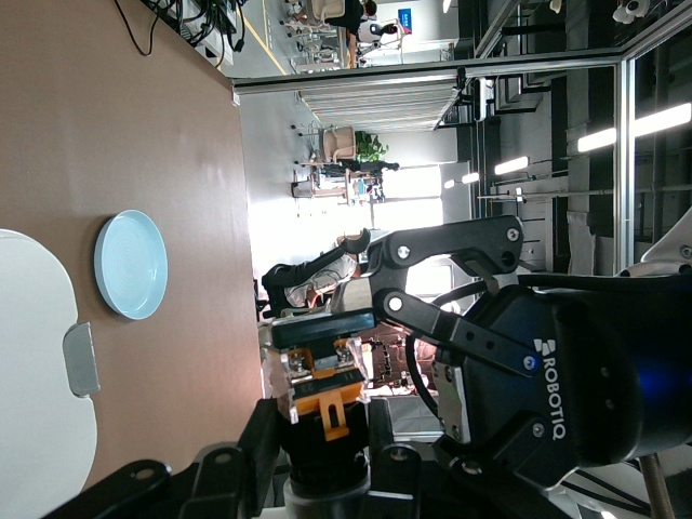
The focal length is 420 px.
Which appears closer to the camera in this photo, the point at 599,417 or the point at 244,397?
the point at 599,417

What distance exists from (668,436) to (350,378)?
139 mm

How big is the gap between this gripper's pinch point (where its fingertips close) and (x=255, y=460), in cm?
4.5

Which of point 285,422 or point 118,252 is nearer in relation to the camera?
point 285,422

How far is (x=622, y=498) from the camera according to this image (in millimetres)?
264

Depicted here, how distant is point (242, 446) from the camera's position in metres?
0.125

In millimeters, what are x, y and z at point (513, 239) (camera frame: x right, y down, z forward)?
(78, -12, 200)

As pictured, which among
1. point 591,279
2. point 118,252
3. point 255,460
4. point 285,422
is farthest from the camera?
point 118,252

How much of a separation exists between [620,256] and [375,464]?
4.671 ft

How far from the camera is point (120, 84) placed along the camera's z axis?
0.724 meters

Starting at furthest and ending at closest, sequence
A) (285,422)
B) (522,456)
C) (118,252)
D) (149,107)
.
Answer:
(149,107), (118,252), (522,456), (285,422)

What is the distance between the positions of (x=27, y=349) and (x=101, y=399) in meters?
0.361

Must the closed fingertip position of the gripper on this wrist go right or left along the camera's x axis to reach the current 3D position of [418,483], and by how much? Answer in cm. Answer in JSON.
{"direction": "right", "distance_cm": 2.8}

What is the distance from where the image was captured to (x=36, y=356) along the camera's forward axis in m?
0.325

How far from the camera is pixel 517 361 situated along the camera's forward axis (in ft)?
0.600

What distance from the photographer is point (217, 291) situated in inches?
43.66

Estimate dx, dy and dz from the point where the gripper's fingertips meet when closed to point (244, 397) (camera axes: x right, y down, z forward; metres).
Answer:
(-0.307, 0.341, 1.101)

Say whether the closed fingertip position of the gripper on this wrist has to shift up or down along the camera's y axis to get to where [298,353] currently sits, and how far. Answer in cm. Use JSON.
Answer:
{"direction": "up", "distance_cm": 2.8}

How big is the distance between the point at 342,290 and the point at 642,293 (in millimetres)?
138

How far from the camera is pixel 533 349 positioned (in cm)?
18.7

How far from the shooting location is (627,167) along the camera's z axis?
1.232 metres

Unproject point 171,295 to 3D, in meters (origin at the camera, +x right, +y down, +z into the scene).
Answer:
(-0.366, 0.065, 0.858)

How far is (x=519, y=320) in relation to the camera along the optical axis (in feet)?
0.623

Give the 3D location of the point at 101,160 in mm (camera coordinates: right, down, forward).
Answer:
(-395, -165, 660)

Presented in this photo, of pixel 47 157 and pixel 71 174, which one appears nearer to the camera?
pixel 47 157

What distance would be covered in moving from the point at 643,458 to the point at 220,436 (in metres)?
1.041

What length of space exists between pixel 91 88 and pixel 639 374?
77.4 cm
